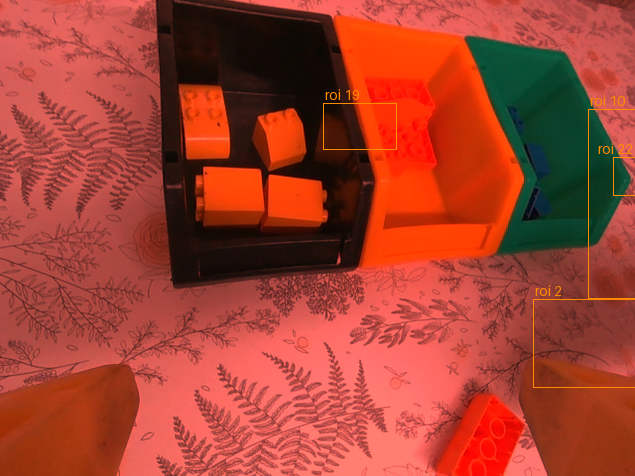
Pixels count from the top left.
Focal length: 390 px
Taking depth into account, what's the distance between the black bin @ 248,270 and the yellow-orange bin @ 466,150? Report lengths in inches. 8.0 inches.
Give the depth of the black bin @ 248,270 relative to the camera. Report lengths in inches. 9.4 inches.
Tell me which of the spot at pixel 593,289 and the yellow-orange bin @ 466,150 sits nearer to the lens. The yellow-orange bin @ 466,150.
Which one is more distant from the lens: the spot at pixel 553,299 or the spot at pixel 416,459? The spot at pixel 553,299.
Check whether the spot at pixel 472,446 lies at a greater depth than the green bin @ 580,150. No.
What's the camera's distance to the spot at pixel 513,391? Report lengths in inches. 11.8 inches.
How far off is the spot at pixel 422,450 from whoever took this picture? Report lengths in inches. 10.3 inches.
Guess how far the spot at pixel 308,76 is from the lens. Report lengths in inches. 12.1 inches.
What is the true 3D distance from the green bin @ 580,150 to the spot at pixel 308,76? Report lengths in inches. 10.0 inches.
